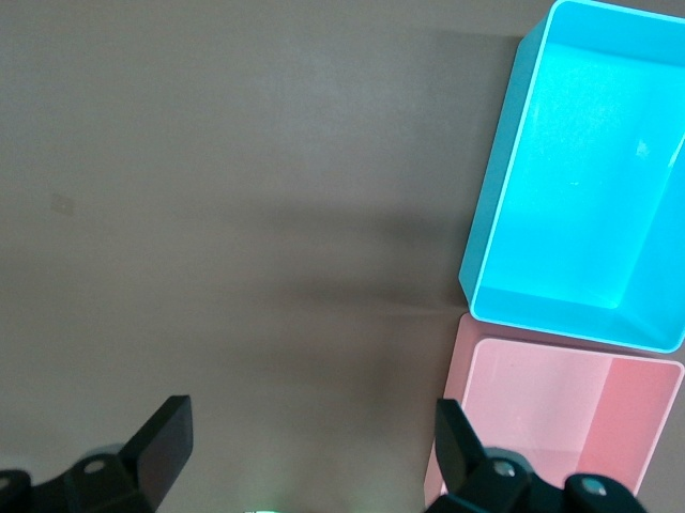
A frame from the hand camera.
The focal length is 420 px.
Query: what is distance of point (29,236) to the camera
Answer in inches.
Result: 21.5 inches
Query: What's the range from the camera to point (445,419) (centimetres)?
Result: 13.1 centimetres
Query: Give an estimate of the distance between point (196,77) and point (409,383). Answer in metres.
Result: 0.484 metres
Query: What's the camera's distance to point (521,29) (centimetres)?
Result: 46.3 centimetres
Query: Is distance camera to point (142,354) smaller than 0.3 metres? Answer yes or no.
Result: No
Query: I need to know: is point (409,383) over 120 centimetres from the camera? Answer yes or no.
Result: No
